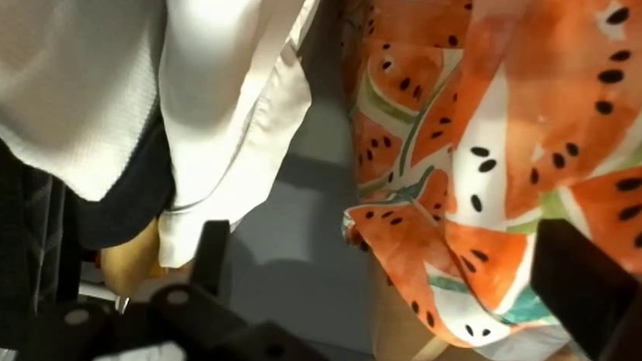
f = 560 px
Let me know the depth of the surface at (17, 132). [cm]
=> 17.2 cm
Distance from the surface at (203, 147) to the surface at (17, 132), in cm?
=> 7.5 cm
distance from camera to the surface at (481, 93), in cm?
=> 19.7 cm
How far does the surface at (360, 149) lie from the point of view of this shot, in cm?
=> 36.4 cm
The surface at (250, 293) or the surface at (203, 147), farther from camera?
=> The surface at (250, 293)
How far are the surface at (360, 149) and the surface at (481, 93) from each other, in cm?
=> 17.0 cm
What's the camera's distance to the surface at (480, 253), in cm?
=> 20.9 cm
